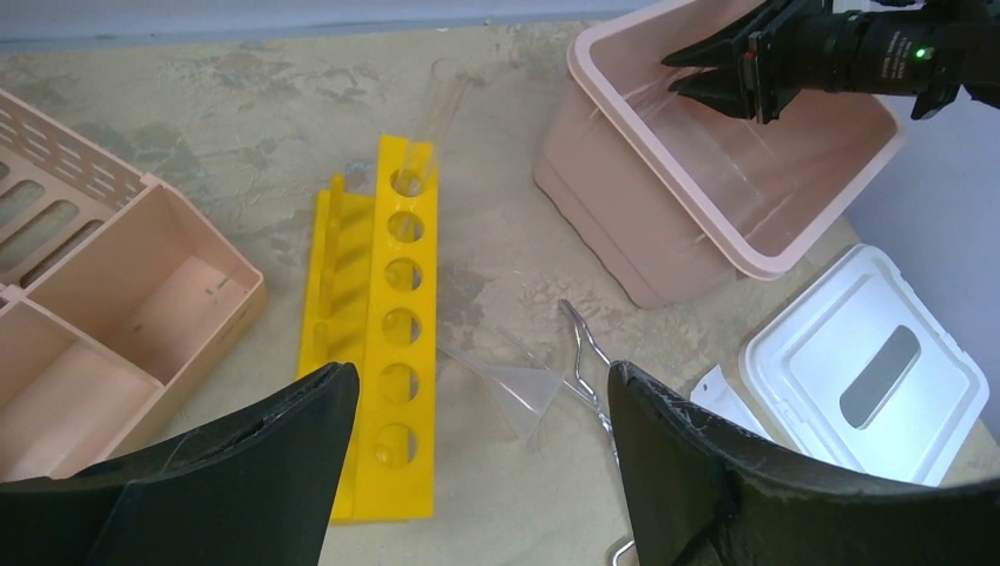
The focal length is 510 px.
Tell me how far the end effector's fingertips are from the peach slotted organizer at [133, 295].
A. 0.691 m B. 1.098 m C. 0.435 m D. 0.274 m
D. 0.274 m
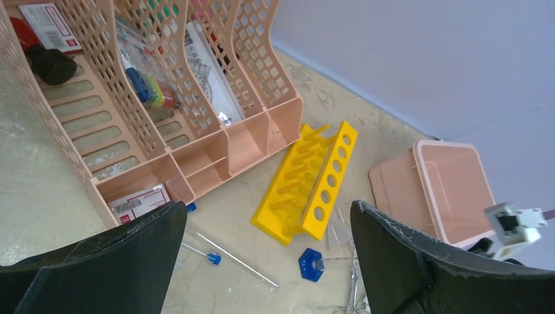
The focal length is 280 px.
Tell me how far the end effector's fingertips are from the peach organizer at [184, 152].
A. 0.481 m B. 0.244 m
B. 0.244 m
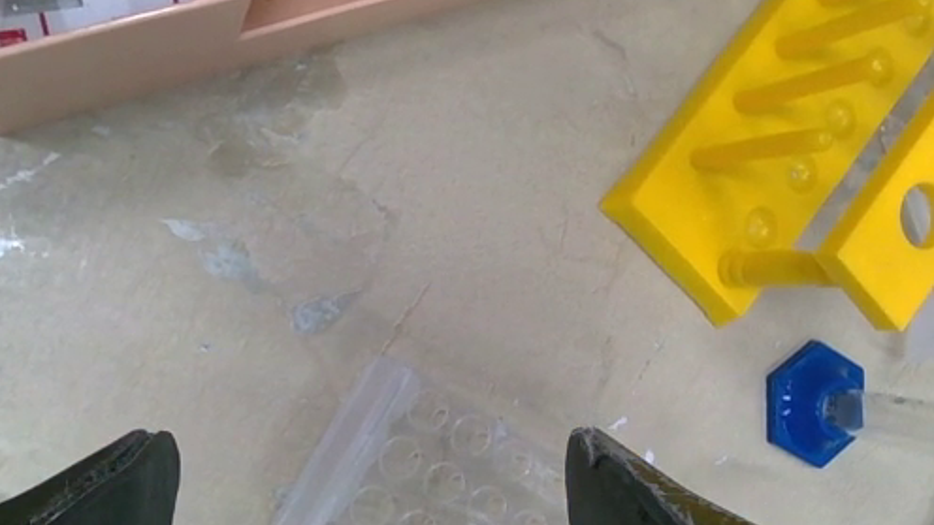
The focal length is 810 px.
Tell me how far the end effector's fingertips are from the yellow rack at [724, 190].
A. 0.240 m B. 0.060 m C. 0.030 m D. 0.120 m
A. 0.240 m
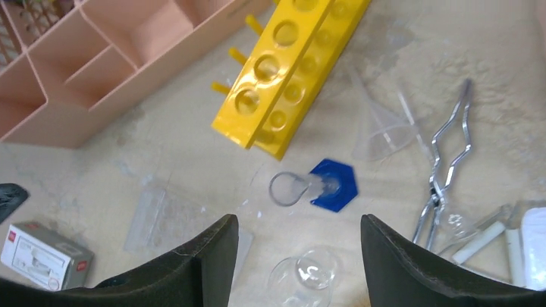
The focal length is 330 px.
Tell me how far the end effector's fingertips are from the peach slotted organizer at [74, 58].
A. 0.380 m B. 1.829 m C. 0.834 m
A. 0.380 m
